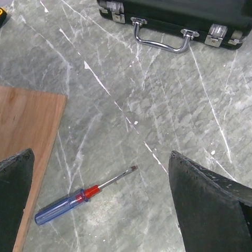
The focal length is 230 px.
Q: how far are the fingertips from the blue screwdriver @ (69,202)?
26.2 centimetres
